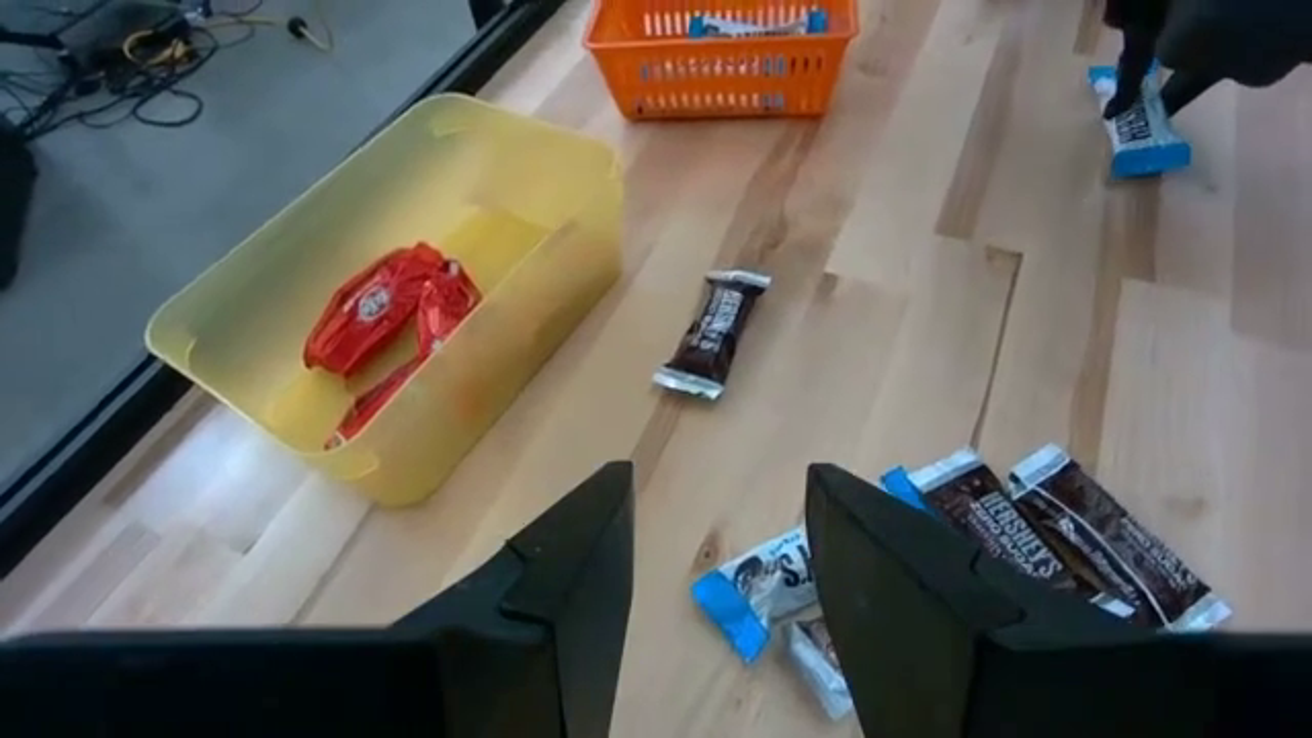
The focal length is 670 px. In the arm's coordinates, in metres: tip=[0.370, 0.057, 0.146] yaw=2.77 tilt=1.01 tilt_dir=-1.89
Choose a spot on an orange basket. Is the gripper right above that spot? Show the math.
Orange basket: at (677, 74)
Spot straight below the gripper: (732, 695)
Error right in the image ≈ -0.009 m
Error up in the image ≈ 0.317 m
Image right, in the arm's axes = (cos(yaw), sin(yaw)) = (cos(2.77), sin(2.77)) = (-0.932, 0.363)
Image up, in the arm's axes = (-sin(yaw), cos(yaw)) = (-0.363, -0.932)
Move = error right × image right + error up × image up = -0.009 × (-0.932, 0.363) + 0.317 × (-0.363, -0.932) = (-0.107, -0.299) m
New position = tip + move = (0.370, 0.057) + (-0.107, -0.299) = (0.263, -0.242) m
Length of the move = √((-0.107)² + (-0.299)²) = 0.318 m
Lined up (within 0.02 m)? 0.318 ≥ 0.02, so no
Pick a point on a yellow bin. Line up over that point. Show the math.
Yellow bin: at (472, 181)
Spot straight below the gripper: (732, 695)
Error right in the image ≈ -0.127 m
Error up in the image ≈ 0.262 m
Image right, in the arm's axes = (cos(yaw), sin(yaw)) = (cos(2.77), sin(2.77)) = (-0.932, 0.363)
Image up, in the arm's axes = (-sin(yaw), cos(yaw)) = (-0.363, -0.932)
Move = error right × image right + error up × image up = -0.127 × (-0.932, 0.363) + 0.262 × (-0.363, -0.932) = (0.023, -0.290) m
New position = tip + move = (0.370, 0.057) + (0.023, -0.290) = (0.393, -0.233) m
Length of the move = √(0.023² + (-0.290)²) = 0.291 m
Already lined up (within 0.02 m)? 0.291 ≥ 0.02, so no
